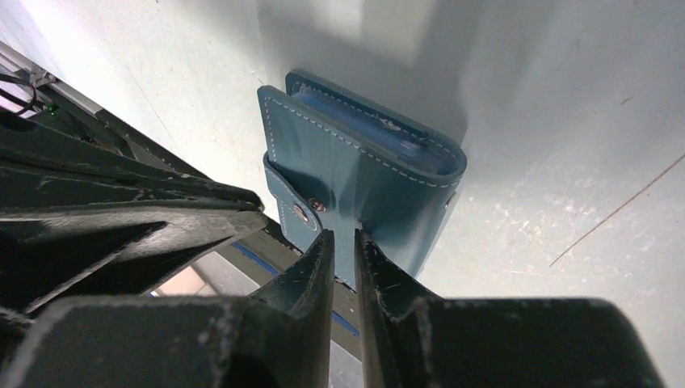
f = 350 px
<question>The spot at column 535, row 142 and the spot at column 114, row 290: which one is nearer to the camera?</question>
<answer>The spot at column 535, row 142</answer>
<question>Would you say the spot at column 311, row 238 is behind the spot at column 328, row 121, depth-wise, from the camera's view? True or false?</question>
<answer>True</answer>
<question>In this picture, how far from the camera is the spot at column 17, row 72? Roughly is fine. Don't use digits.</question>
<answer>Thirty-eight centimetres</answer>
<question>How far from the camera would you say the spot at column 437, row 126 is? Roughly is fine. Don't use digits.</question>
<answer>Eleven centimetres</answer>
